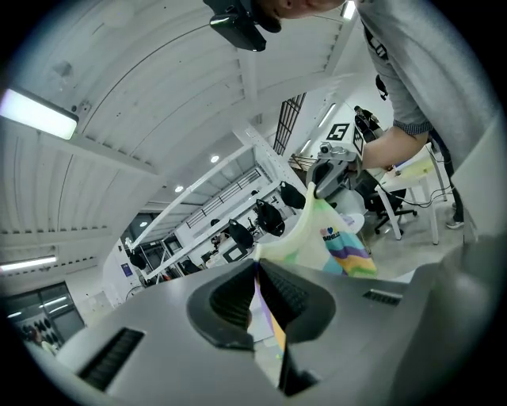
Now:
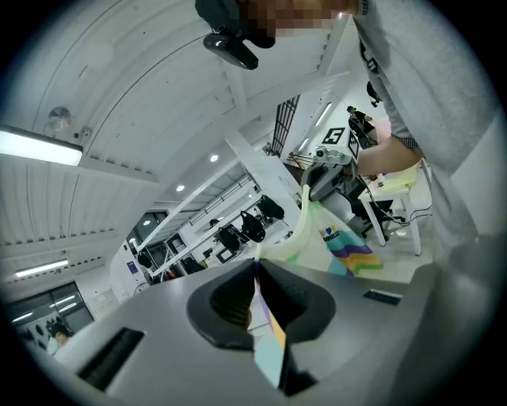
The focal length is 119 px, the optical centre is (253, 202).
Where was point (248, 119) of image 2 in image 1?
[257, 111]
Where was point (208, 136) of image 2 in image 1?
[215, 127]
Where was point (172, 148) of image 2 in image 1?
[175, 137]
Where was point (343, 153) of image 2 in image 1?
moved
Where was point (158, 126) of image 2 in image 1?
[163, 109]
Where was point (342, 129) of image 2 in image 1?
moved
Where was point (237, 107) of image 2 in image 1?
[246, 99]
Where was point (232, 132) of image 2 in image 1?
[241, 122]
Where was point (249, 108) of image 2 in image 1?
[258, 100]
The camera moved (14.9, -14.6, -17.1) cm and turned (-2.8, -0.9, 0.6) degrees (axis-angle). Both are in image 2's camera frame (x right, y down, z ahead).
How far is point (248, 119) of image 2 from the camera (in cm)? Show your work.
In image 1: (257, 111)
Lens distortion: too large to triangulate
Depth ≈ 168.1 cm
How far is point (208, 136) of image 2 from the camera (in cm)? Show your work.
In image 1: (215, 127)
Lens distortion: too large to triangulate
Depth ≈ 164.7 cm
